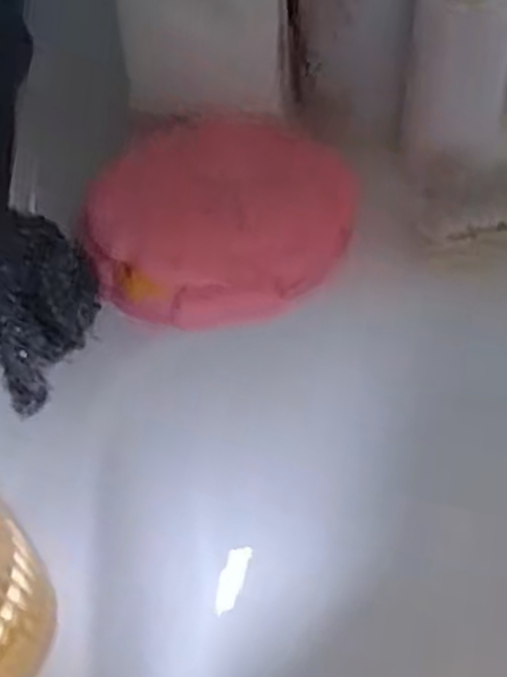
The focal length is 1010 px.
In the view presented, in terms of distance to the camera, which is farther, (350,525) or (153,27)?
(350,525)

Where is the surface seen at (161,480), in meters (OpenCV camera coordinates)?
(-0.045, 0.069, 0.491)

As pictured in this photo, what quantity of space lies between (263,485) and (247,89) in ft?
0.62

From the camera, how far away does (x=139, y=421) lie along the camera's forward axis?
1.584 ft

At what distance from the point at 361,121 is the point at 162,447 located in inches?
7.05

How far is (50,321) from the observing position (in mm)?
451

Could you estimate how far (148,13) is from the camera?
1.409ft

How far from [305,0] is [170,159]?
9.1 centimetres

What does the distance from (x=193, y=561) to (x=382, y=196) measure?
0.651 feet

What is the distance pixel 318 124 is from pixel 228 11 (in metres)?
0.07

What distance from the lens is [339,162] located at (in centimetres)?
46.7

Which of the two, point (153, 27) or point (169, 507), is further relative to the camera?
point (169, 507)

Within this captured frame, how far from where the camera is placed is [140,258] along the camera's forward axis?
0.44 meters

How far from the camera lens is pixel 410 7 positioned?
424 millimetres

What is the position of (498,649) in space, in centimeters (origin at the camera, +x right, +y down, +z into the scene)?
(11.9, 15.1, 49.5)

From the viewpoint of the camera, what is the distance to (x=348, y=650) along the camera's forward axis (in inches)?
19.79

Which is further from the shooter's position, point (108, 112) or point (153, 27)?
point (108, 112)

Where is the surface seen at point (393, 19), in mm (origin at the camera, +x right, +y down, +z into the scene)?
(59, -135, 430)

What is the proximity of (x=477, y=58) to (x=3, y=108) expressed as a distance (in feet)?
0.67

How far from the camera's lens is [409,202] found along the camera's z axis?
0.47m

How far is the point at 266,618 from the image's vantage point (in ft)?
1.64
